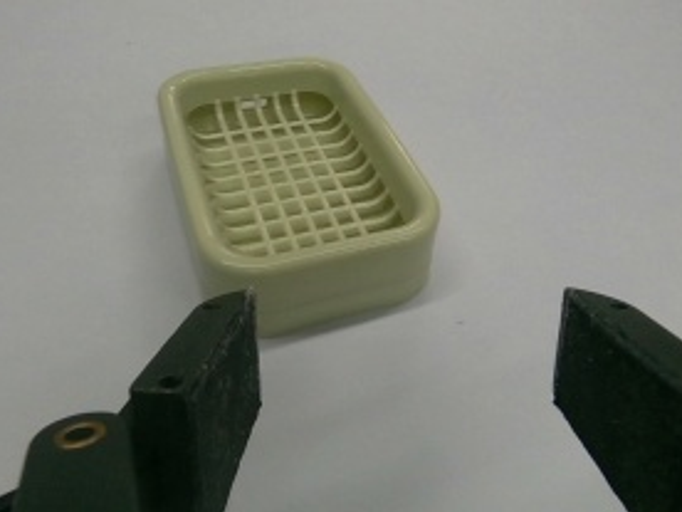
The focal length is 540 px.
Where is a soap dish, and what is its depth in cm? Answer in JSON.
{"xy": [300, 186], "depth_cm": 21.3}
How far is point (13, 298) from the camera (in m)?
0.19
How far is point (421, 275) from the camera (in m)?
0.20
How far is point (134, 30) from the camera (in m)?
0.31
